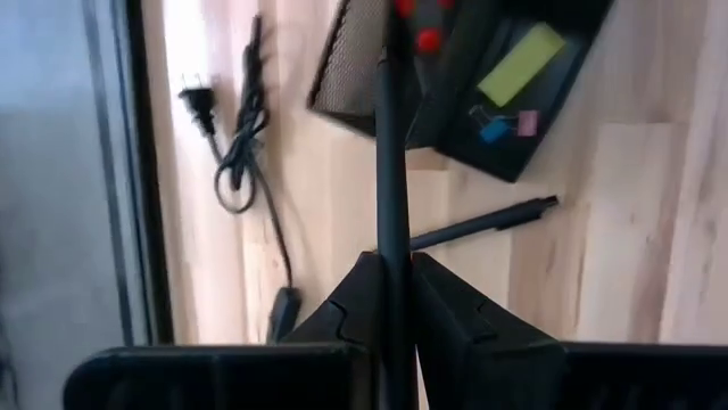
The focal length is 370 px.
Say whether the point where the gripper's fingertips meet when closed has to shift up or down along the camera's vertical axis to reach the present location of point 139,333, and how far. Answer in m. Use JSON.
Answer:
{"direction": "down", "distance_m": 0.111}

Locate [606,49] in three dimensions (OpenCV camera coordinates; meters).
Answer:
(0.134, -0.089, 0.203)

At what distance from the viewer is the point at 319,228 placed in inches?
11.53

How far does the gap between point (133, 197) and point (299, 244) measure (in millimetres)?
172

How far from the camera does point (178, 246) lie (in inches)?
13.91

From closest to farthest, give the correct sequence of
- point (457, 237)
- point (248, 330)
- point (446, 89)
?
point (446, 89), point (457, 237), point (248, 330)

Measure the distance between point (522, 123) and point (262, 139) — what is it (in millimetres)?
195

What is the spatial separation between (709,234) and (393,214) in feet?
0.657

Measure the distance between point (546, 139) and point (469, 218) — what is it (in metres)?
0.068

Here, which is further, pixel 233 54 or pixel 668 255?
pixel 233 54

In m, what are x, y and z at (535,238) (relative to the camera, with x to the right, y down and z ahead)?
(0.107, 0.019, 0.232)

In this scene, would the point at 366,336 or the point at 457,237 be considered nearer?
the point at 366,336

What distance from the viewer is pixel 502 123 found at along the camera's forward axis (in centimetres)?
22.4

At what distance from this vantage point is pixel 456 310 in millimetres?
71

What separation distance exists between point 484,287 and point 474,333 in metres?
0.200

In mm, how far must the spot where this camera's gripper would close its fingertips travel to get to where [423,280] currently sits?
23

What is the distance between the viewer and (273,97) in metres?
0.288

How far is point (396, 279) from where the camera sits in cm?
9.6

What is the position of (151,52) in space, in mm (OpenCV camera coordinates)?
(-191, -138, 324)

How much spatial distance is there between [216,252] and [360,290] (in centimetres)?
29.2

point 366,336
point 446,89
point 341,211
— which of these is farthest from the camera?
point 341,211

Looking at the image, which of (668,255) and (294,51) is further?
(294,51)

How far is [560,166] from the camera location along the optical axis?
0.221 meters

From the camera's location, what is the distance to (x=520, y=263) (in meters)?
0.238

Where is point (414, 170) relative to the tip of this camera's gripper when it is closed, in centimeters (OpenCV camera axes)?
(2.3, -4.6, 14.7)

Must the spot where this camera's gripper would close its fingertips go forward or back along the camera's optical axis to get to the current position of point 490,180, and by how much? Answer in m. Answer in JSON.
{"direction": "forward", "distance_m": 0.129}

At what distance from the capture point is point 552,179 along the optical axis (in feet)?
0.734
